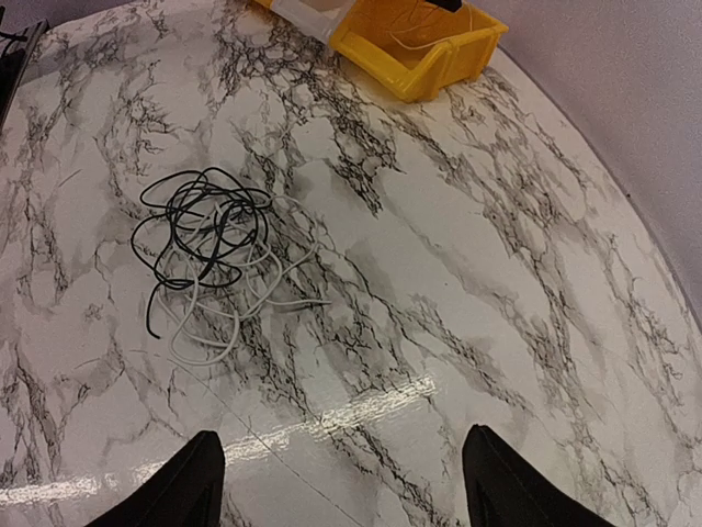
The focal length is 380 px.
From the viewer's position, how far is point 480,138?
36.9cm

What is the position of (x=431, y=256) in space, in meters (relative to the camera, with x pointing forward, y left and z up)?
(0.294, -0.071, 0.004)

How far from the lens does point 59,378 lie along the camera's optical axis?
214 millimetres

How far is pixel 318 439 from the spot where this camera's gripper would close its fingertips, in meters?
0.144

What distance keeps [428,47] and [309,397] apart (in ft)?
1.467

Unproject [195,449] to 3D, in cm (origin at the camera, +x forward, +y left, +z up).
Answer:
(8.0, 3.6, -4.6)

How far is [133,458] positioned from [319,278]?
0.184 metres

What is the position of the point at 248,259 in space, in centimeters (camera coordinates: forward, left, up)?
(27.5, 6.9, 0.1)

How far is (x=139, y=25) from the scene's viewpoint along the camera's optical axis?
0.430 metres

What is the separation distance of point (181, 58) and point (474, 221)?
1.259ft

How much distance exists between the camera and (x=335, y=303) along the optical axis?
26.7 centimetres

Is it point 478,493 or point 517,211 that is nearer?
point 478,493

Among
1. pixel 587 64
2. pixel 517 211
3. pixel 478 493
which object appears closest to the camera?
pixel 478 493

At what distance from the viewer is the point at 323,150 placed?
1.094 ft

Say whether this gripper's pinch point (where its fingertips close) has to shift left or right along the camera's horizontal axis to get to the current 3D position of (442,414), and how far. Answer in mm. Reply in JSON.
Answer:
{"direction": "right", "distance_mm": 67}

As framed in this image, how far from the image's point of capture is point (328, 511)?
0.201m

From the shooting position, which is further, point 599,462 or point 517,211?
point 517,211

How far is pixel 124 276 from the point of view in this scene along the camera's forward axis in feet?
0.843

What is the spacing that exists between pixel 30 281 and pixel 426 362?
32.5cm

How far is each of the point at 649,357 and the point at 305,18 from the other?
52.4cm

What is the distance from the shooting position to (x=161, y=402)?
0.220 m

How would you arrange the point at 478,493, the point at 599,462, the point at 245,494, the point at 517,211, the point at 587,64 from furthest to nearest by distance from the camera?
1. the point at 587,64
2. the point at 517,211
3. the point at 599,462
4. the point at 245,494
5. the point at 478,493

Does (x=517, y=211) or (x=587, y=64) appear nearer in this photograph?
(x=517, y=211)

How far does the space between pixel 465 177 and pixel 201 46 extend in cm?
35.8

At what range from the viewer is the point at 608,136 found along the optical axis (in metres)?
0.390

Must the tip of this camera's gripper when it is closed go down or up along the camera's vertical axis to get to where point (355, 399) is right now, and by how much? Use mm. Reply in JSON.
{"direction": "down", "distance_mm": 39}

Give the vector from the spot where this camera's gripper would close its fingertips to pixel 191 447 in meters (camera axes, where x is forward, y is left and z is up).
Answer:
(-0.013, 0.038, 0.006)
